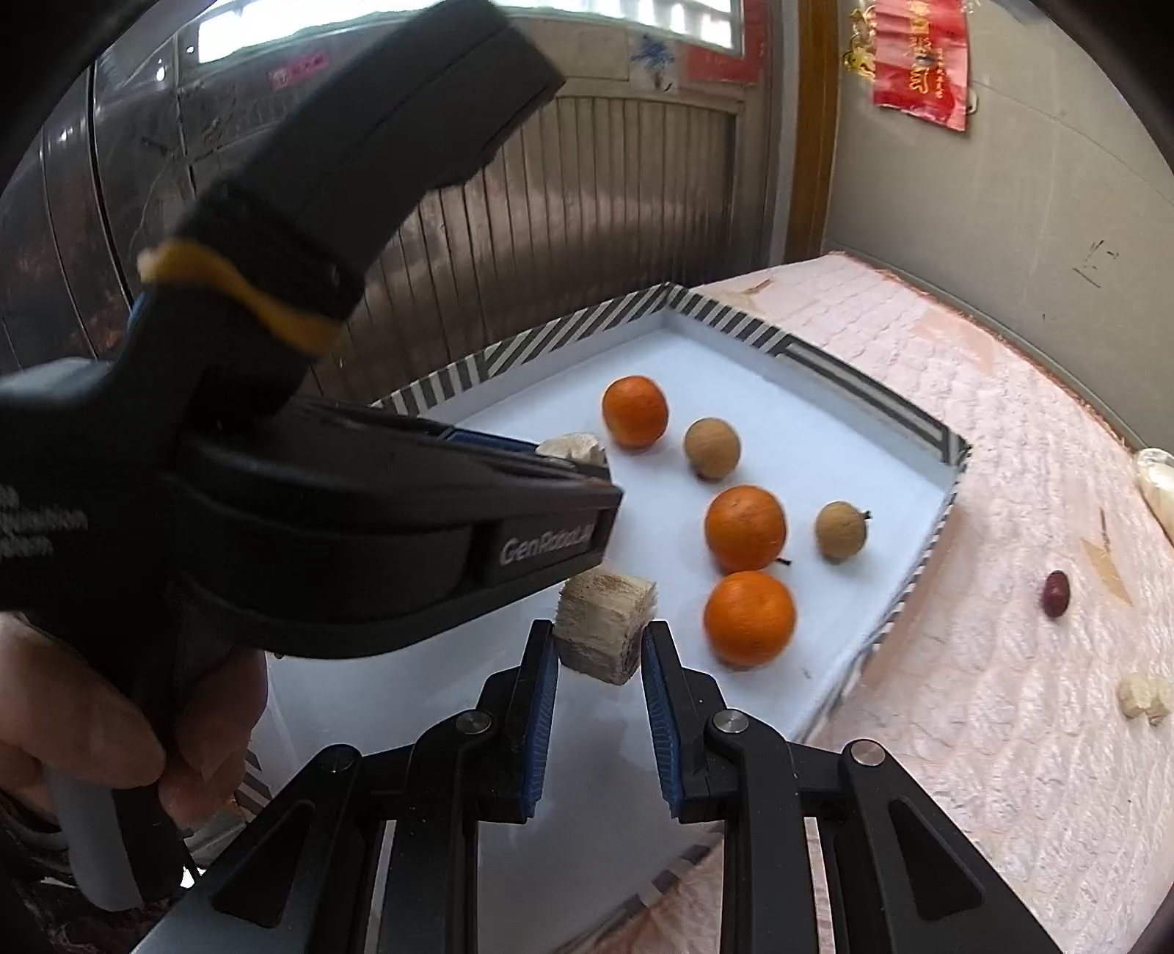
Query: Suppose the beige crumbly chunk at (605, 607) and the small brown round fruit at (711, 442) were aligned directly in front of the lens, one behind the other. Which would be hidden, the small brown round fruit at (711, 442) or the beige crumbly chunk?
Result: the small brown round fruit
Query: Someone says the beige crumbly chunk is nearer to the camera than the small brown round fruit at (711, 442). Are they right?
Result: yes
